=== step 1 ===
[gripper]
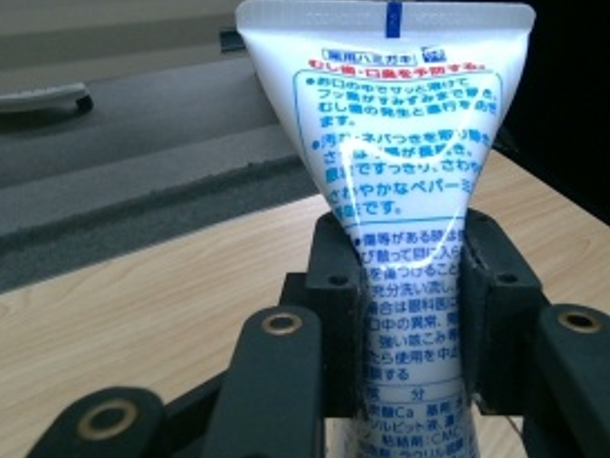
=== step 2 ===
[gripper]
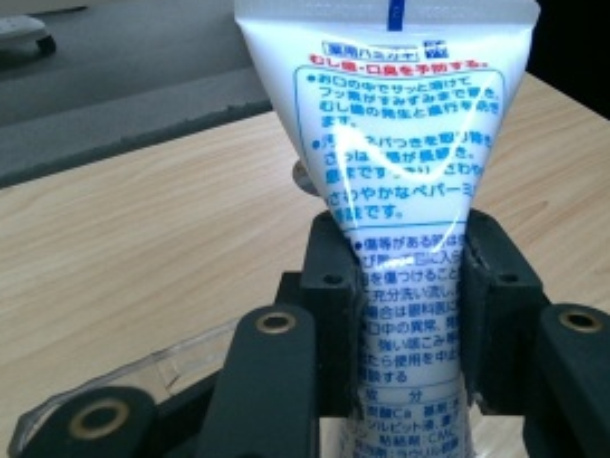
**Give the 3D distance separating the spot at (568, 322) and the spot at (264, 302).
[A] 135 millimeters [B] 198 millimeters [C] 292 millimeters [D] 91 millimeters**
[B]

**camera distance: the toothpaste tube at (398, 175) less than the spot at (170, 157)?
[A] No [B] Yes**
[B]

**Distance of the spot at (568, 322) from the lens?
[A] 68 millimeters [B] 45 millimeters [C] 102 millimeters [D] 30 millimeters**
[A]

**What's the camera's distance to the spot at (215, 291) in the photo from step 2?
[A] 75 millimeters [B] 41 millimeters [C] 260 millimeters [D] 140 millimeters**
[C]

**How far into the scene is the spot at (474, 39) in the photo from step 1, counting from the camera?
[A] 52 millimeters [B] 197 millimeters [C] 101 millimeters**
[C]

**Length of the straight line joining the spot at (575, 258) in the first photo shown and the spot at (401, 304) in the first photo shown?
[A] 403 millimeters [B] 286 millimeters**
[A]

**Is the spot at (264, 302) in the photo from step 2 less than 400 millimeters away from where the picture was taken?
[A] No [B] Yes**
[B]

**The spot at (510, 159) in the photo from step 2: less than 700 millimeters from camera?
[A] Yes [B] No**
[A]

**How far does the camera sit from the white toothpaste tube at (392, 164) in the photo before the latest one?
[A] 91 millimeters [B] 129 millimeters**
[A]

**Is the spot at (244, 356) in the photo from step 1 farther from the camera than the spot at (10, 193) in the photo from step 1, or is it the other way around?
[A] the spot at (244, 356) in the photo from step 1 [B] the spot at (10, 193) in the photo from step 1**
[B]

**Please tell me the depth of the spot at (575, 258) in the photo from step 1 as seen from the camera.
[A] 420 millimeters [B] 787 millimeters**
[A]

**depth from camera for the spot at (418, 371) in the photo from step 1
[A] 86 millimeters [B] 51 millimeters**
[A]

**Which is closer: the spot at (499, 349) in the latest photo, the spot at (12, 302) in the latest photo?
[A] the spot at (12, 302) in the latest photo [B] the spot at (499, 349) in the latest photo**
[B]

